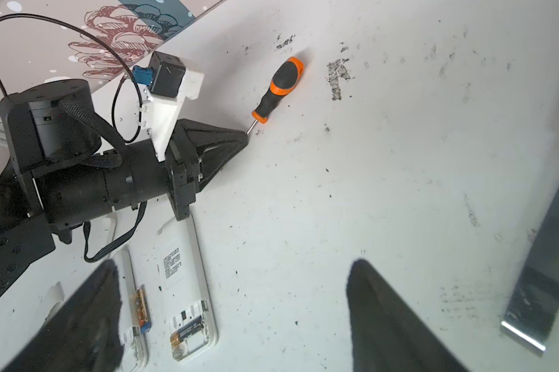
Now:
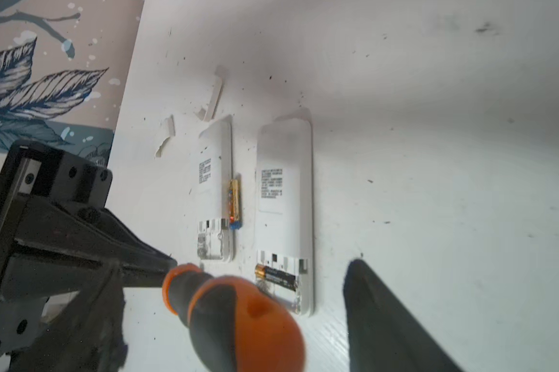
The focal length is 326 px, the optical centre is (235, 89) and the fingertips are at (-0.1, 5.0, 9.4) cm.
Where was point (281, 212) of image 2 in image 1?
[183, 276]
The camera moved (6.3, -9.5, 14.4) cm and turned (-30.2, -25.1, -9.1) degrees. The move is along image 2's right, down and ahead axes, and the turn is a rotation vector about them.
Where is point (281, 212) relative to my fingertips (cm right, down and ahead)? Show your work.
Match in image 1: (183, 276)
Lens distortion: small
Without the rotation = (183, 276) rotated by (30.2, 25.1, 9.1) degrees = (316, 88)
Disparity in y = 88 - 212 = -124 px
Pixels from centre = 88 - 89 = -1 px
Depth = (focal length · move down - pixels from centre · move ahead) / disparity = (326 · (-9.5) - (-1) · 14.4) / (-124) = (-3097 - (-14.4)) / (-124) = -3082.6 / (-124) = 24.9 cm
Right of the camera ≈ 3.5 cm
Down from the camera ≈ 8.8 cm
Offset = (right, down, depth) - fingertips = (3.5, 8.8, 24.9) - (-0.1, 5.0, 9.4) = (3.6, 3.8, 15.5) cm
Would the fingertips close on that exact spot? no
